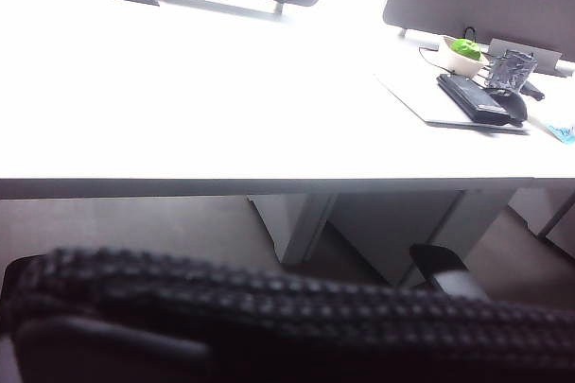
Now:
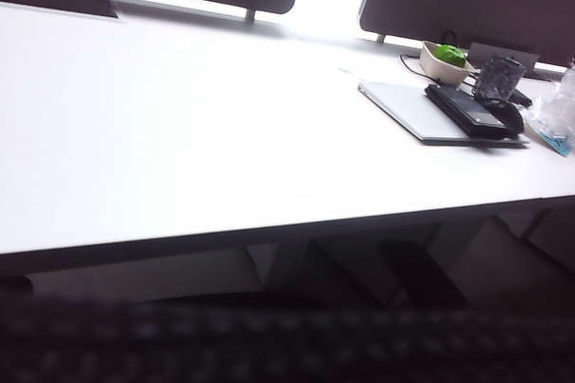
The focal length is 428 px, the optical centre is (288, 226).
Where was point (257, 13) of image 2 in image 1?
[286, 5]
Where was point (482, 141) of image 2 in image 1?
[485, 126]
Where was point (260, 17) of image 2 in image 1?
[288, 9]
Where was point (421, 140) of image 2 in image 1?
[425, 122]
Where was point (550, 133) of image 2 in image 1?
[557, 124]
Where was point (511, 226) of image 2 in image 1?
[528, 222]
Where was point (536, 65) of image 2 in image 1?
[558, 63]
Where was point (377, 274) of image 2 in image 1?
[391, 259]
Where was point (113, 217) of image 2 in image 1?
[153, 160]
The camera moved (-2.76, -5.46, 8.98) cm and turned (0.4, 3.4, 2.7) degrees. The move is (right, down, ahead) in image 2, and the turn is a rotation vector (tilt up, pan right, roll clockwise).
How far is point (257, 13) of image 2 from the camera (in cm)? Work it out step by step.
In image 1: (286, 5)
Lens distortion: small
Without the rotation = (286, 5) rotated by (-0.4, -3.4, -2.7) degrees = (250, 9)
Disparity in x = 250 - 257 = -7 px, too small to triangulate
Depth by eye ≈ 106.3 cm
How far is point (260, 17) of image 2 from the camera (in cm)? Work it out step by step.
In image 1: (288, 9)
Lens distortion: small
Without the rotation = (288, 9) rotated by (-0.4, -3.4, -2.7) degrees = (252, 13)
Disparity in x = 252 - 260 = -8 px, too small to triangulate
Depth by eye ≈ 107.5 cm
